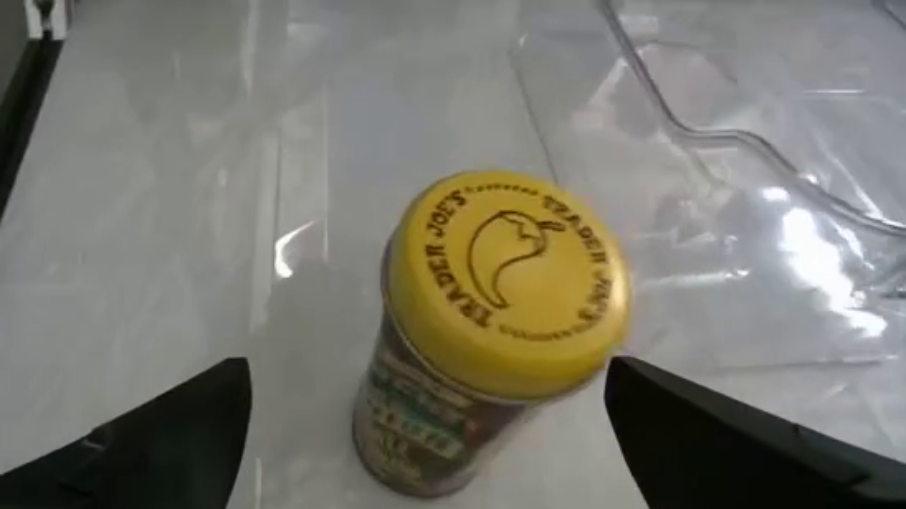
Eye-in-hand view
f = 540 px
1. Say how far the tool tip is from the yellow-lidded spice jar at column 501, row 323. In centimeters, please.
Approximately 2.2 centimeters
